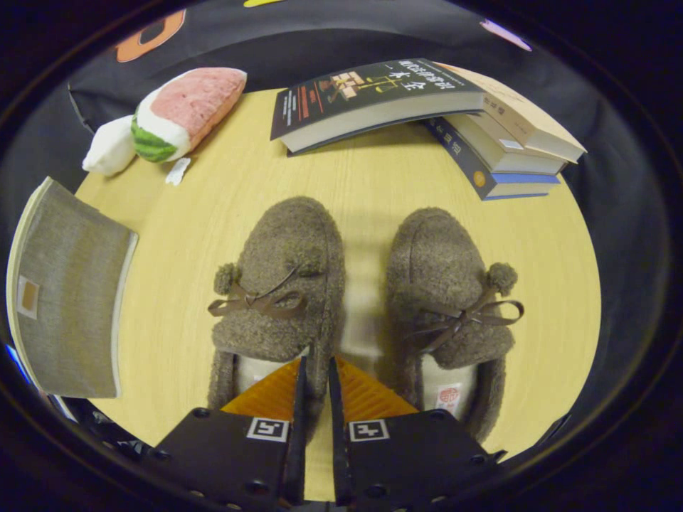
How far does the books located at (429,107) lie from the point of view of this shot (centimeters)?
Answer: 18.4
what depth is pixel (502,252) at
[centimeters]
Answer: 20.6
Camera-to-pixel (511,248) range (centimeters)?
Answer: 20.9
